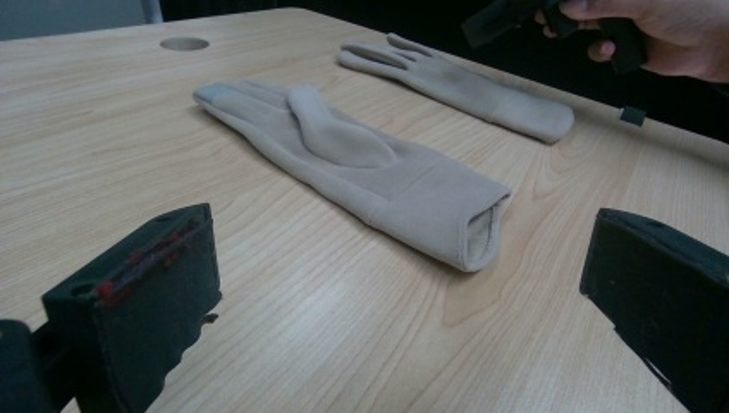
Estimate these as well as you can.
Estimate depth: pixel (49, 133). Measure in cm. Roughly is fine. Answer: 24 cm
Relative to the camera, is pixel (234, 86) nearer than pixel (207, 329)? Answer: nope
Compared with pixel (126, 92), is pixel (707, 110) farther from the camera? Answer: yep
